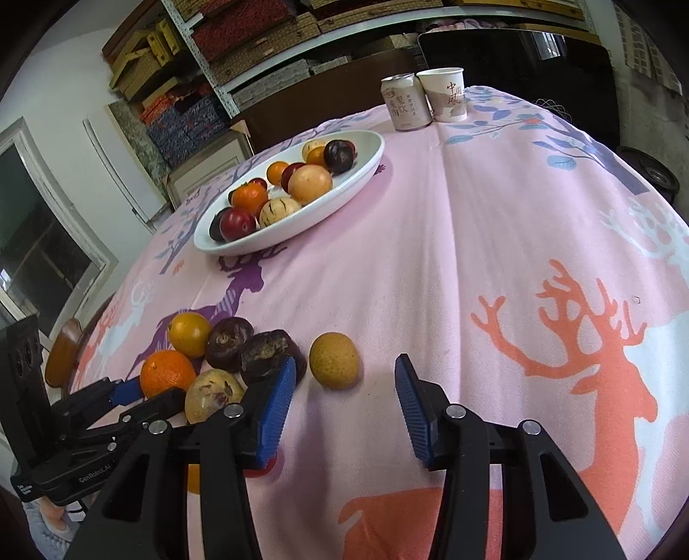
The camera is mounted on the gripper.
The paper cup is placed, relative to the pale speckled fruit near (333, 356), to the right in this shot.
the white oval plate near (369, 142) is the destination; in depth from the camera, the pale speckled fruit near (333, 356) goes farther
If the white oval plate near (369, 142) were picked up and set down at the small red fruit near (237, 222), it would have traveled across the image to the left.
